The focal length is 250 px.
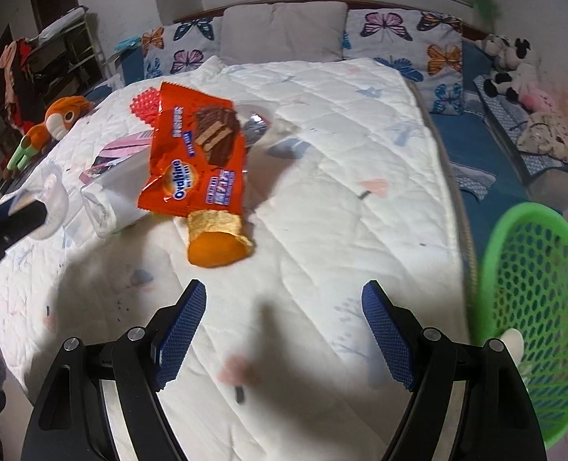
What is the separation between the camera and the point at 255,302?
16.2 cm

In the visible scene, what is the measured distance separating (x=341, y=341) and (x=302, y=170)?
0.155m

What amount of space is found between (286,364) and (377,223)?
125 millimetres

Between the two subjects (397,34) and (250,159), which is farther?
(397,34)

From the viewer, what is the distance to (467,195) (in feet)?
1.832

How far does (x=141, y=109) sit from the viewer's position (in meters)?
0.241

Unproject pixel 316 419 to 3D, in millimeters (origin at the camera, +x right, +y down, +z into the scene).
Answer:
(19, 112, 114)

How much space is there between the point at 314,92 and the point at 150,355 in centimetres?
38.0

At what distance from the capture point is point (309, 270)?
172 millimetres

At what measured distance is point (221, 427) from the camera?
0.371ft

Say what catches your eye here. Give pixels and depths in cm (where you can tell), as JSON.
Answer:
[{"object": "orange cupcake wrapper", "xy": [217, 238], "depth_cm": 17.0}, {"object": "green basket", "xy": [542, 301]}]

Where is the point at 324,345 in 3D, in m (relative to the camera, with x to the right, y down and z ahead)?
(0.025, 0.072, 0.141)

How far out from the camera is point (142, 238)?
0.666 ft

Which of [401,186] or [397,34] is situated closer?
[401,186]

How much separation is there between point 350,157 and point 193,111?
0.155 m

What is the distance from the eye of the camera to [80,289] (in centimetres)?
17.4

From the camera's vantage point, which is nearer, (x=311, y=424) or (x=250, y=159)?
(x=311, y=424)

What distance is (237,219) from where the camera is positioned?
0.600 ft
